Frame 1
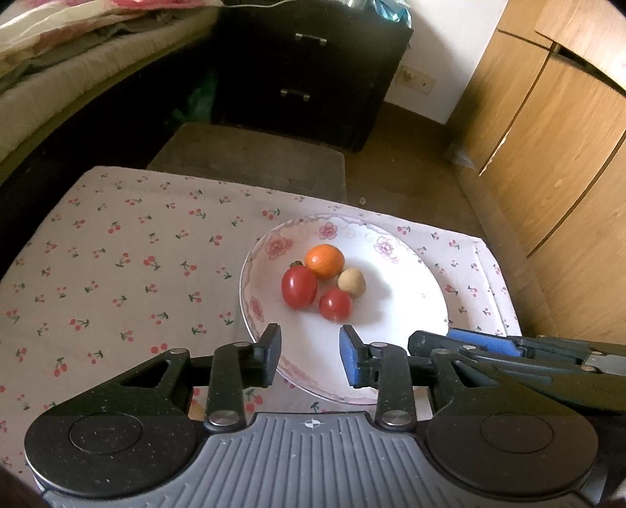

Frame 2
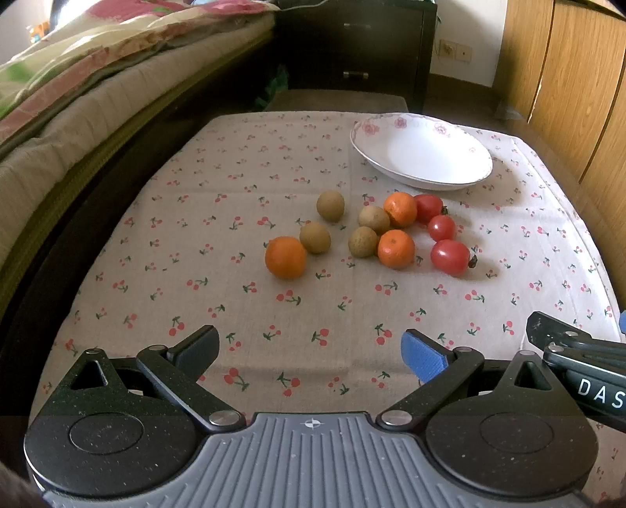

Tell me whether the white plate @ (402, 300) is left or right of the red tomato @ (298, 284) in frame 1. Right.
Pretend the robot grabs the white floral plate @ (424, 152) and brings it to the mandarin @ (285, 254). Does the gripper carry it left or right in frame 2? Left.
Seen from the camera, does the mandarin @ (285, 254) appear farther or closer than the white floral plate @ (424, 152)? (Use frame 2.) Closer.
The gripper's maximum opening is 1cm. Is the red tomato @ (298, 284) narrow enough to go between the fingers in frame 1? Nope.
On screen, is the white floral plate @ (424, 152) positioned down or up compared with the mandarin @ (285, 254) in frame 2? Up.
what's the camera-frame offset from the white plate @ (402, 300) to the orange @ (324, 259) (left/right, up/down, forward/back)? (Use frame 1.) 7.9cm to the left, 4.0cm up, 2.3cm back.
